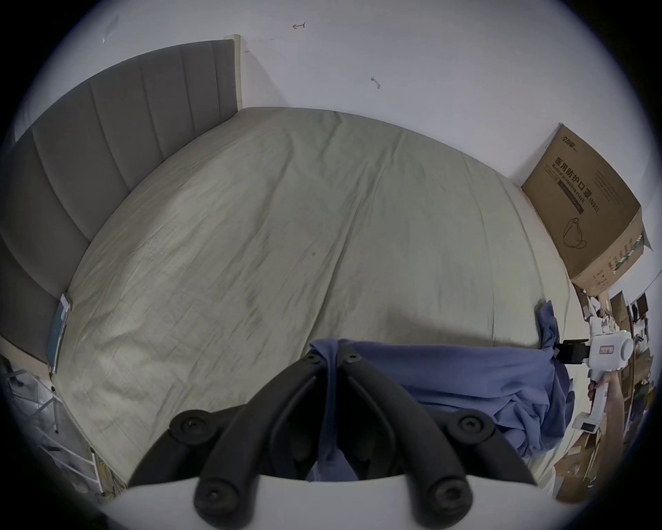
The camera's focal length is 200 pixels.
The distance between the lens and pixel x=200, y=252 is 23.7 cm.
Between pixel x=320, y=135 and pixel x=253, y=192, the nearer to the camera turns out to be pixel x=253, y=192.
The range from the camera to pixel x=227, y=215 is 27.8 cm.
